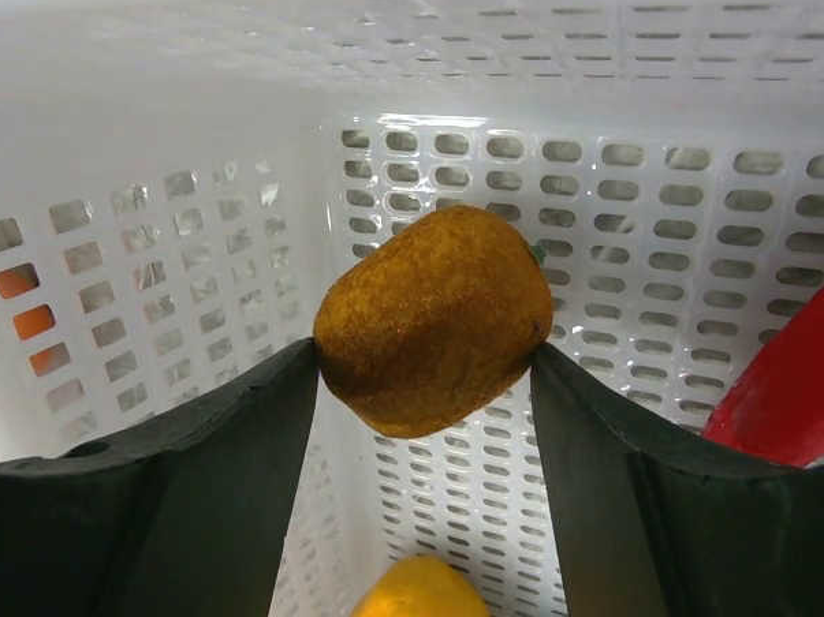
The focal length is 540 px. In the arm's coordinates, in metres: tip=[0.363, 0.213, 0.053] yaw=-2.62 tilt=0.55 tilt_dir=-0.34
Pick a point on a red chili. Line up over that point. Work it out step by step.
Red chili: at (795, 404)
Where the gripper would land: (421, 353)
Error right in the picture ≈ 0.092 m
Error up in the picture ≈ 0.002 m
Picture right, in the arm's axes = (cos(yaw), sin(yaw)) = (cos(-2.62), sin(-2.62)) = (-0.867, -0.498)
Picture up, in the arm's axes = (-sin(yaw), cos(yaw)) = (0.498, -0.867)
Move = error right · picture right + error up · picture up = 0.092 · (-0.867, -0.498) + 0.002 · (0.498, -0.867) = (-0.079, -0.048) m
Goal = tip + move = (0.363, 0.213) + (-0.079, -0.048) = (0.284, 0.165) m
Distance to move = √((-0.079)² + (-0.048)²) = 0.092 m
Already lined up (within 0.02 m)? 0.092 ≥ 0.02, so no
